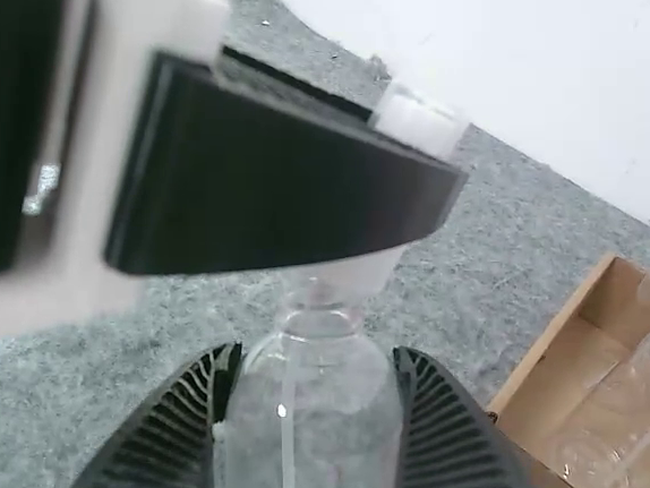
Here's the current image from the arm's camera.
Input: Is point (x=516, y=239) more in the foreground than point (x=424, y=54)? Reply YES or NO.
Output: YES
Input: Point (x=134, y=376) nearer to the lens than point (x=475, y=152)? Reply YES or NO.
Output: YES
Input: camera to point (x=434, y=455) distance pls
Reply in plain English.
Output: Estimated at 88 millimetres.
Input: How far away does point (x=530, y=320) sit from the point where this was shot? Reply in plain English.
Output: It's 305 millimetres away.
Input: How long would a straight line from point (x=434, y=455) to point (x=134, y=376) be? Reply in plain English.
Output: It comes to 184 millimetres.
